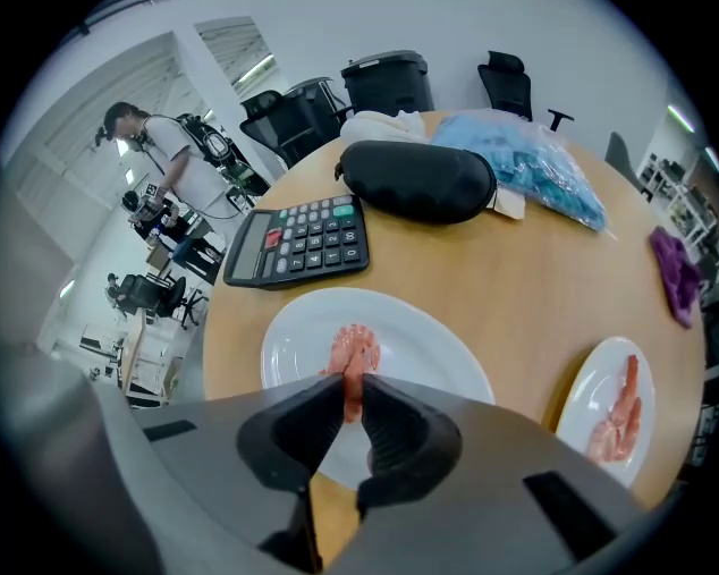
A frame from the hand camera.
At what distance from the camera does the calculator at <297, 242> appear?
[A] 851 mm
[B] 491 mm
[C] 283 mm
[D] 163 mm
D

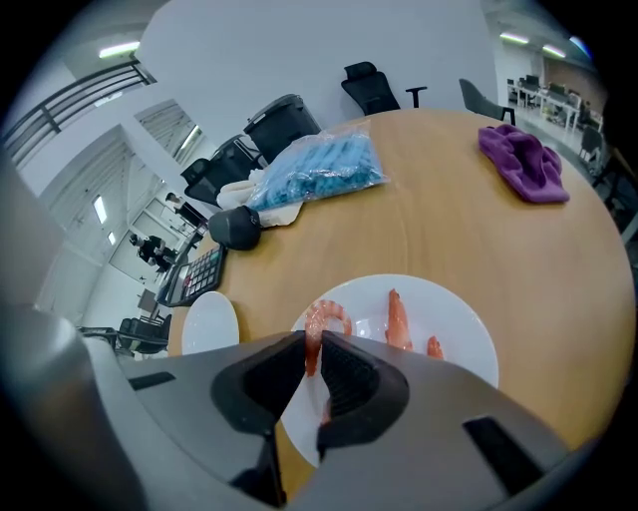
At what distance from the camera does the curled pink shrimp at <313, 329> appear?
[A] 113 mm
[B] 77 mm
A

